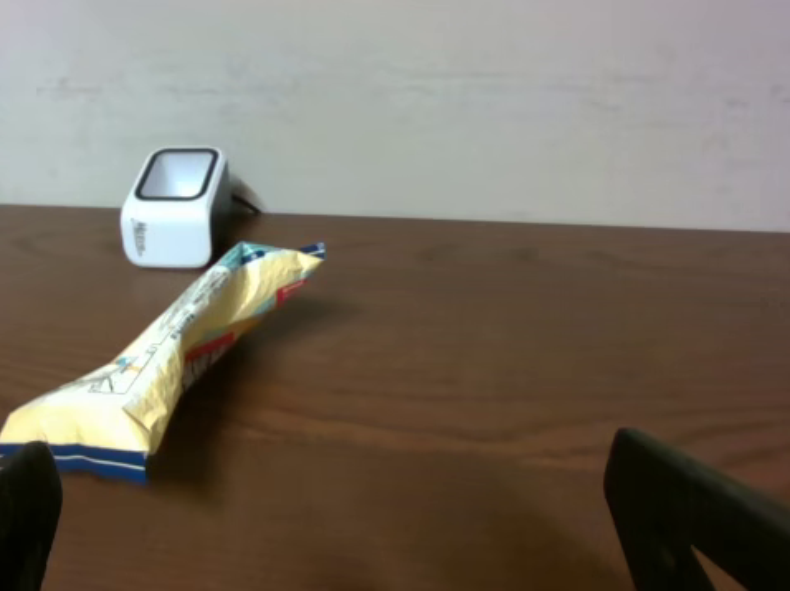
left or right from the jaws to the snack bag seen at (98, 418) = Left
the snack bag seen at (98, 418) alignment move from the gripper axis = Left 4.5in, down 3.9in
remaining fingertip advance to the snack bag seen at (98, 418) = 5.8in
